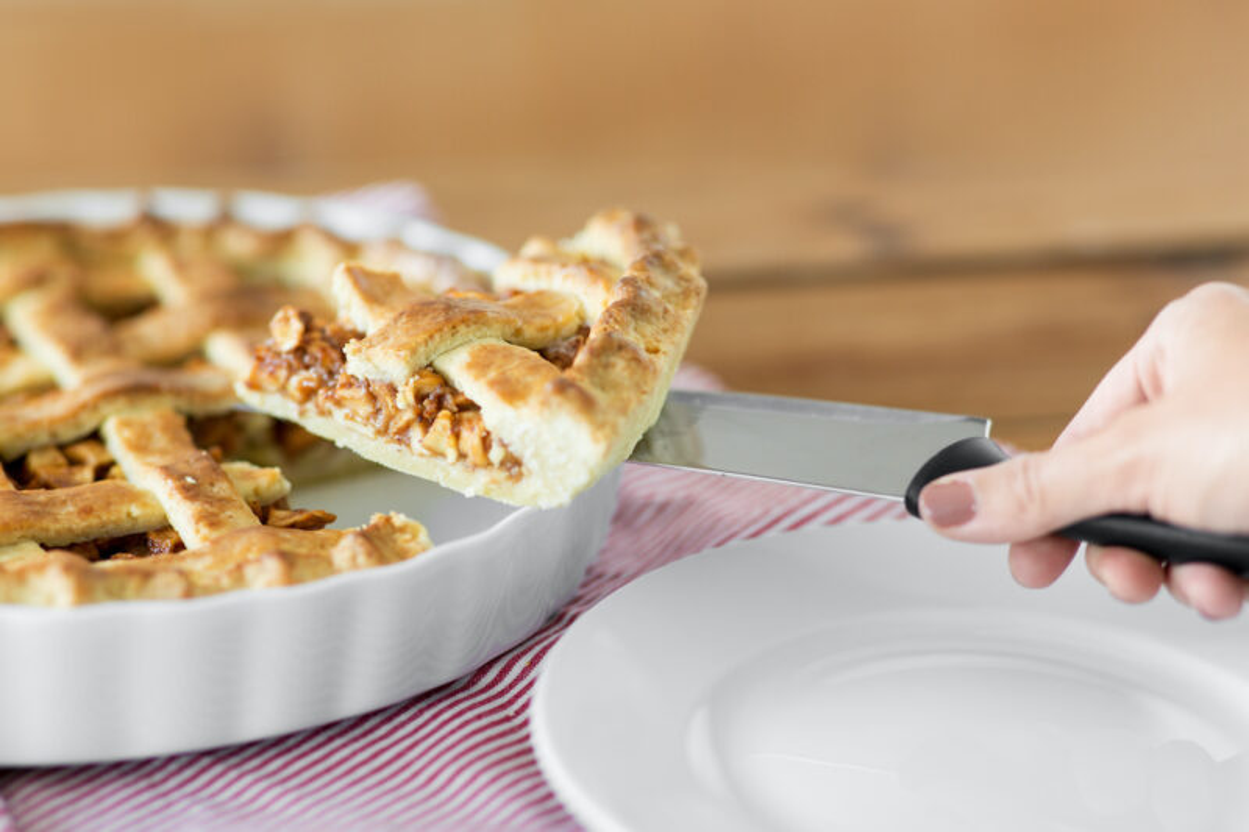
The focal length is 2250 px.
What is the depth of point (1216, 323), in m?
0.569
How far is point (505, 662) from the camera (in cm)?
60.4
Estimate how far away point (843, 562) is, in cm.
61.7
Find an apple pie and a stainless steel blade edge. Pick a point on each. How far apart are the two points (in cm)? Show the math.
Apple pie: pixel (494, 359), depth ≈ 60.0 cm
Stainless steel blade edge: pixel (801, 440), depth ≈ 60.2 cm
Gap across the image ≈ 8.5 cm
Depth gap = 60.2 - 60.0 = 0.2 cm
Straight-line distance = sqrt(gap across the image^2 + depth gap^2) = sqrt(8.5^2 + 0.2^2) = 8.5 cm
